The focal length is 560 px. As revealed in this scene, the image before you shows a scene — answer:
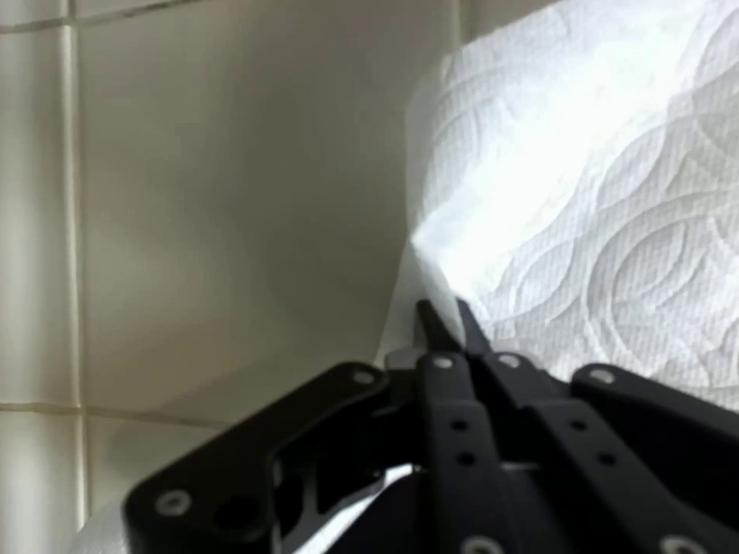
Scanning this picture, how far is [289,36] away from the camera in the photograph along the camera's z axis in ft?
0.62

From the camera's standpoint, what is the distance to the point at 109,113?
8.43 inches

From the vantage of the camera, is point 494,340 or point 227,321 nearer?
point 494,340

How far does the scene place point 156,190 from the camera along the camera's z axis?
0.21m

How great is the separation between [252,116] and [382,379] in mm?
116

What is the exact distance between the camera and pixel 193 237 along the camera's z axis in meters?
0.20

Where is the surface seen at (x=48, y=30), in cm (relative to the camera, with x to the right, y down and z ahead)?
(-12.8, -9.9, 22.0)

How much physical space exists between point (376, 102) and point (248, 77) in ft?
0.16

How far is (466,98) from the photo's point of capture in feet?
0.50

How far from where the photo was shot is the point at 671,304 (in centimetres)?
15.7

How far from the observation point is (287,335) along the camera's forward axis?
0.631ft

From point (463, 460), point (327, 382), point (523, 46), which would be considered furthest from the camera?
point (523, 46)

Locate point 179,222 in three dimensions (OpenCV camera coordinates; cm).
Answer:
(-7.0, -2.0, 20.5)

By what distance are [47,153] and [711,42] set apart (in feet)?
0.75

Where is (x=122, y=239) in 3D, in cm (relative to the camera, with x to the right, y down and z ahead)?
(-9.6, -1.4, 21.4)

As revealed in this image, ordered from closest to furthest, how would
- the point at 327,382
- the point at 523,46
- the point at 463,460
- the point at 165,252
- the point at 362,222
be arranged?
1. the point at 463,460
2. the point at 327,382
3. the point at 523,46
4. the point at 362,222
5. the point at 165,252

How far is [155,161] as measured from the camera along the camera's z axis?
0.21m

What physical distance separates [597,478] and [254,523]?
0.170 ft

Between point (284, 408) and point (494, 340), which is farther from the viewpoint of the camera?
point (494, 340)

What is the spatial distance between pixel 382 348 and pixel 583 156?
8.1cm

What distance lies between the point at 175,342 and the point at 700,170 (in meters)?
0.18

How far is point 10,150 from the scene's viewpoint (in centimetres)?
22.4

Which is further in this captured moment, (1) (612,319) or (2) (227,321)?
(2) (227,321)
